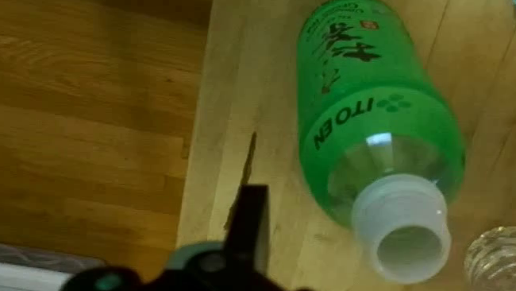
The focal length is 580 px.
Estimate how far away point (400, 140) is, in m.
0.20
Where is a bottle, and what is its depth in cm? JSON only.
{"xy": [381, 141], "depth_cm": 20.0}
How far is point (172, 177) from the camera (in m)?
1.47
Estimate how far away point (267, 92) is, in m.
0.37
